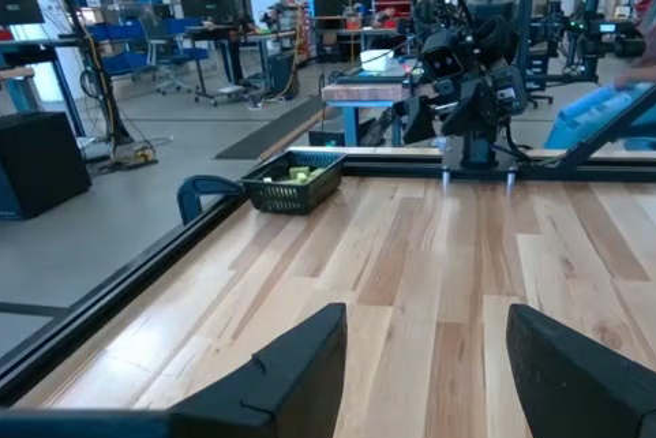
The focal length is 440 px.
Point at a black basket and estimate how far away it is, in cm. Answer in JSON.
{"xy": [277, 198], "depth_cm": 63.9}
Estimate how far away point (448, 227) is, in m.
0.596
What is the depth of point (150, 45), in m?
4.296
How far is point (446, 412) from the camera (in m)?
0.327
